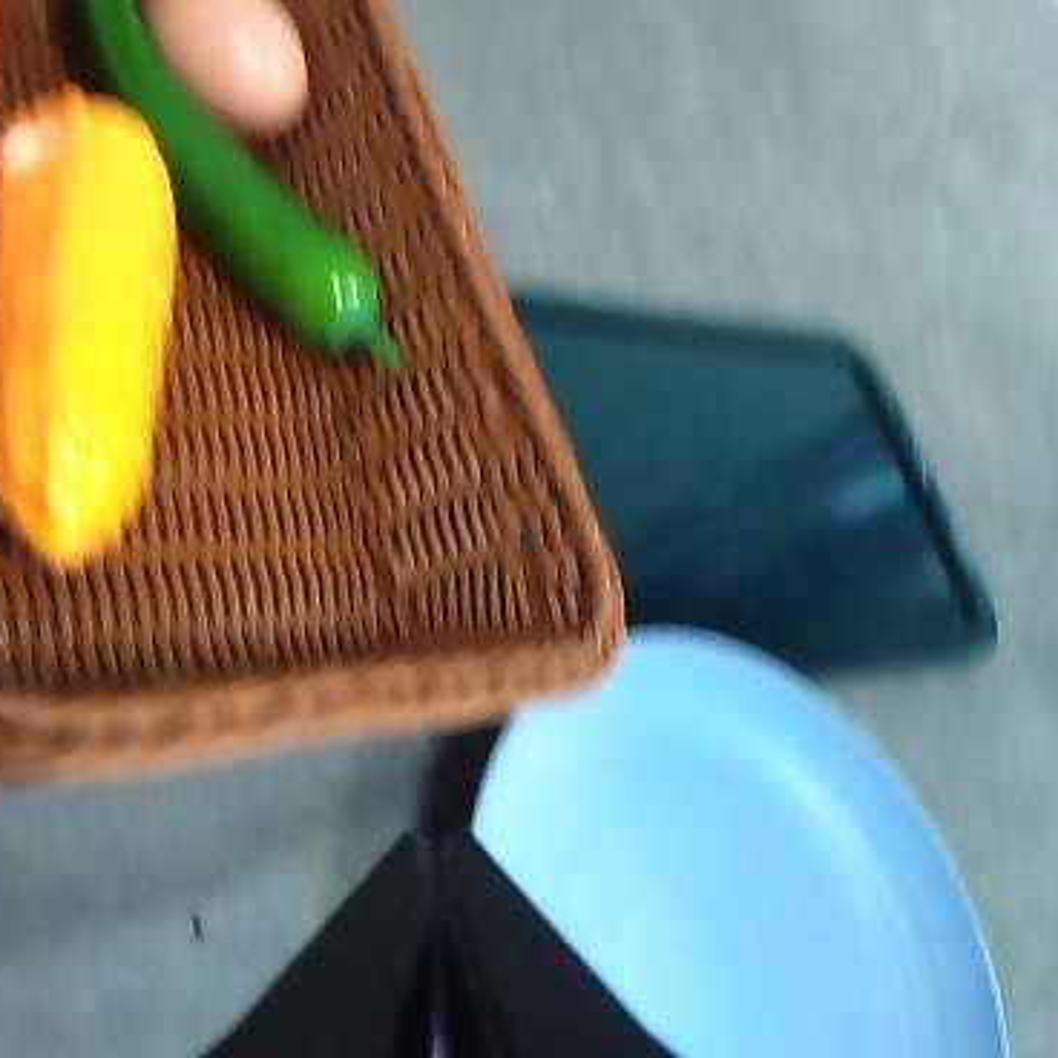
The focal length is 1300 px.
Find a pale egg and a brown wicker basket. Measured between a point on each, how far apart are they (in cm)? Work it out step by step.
Pale egg: at (225, 38), depth ≈ 40.4 cm
Brown wicker basket: at (449, 582), depth ≈ 37.2 cm
Gap in the image plane ≈ 18.1 cm
Depth gap = 40.4 − 37.2 = 3.2 cm
Straight-line distance = √(gap in the image plane² + depth gap²) = √(18.1² + 3.2²) = 18.4 cm
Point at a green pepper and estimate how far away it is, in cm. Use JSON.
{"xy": [234, 196], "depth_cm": 38.6}
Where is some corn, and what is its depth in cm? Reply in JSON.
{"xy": [76, 317], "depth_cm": 30.6}
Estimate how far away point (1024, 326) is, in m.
0.726
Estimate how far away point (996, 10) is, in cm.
95.2
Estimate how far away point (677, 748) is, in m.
0.426
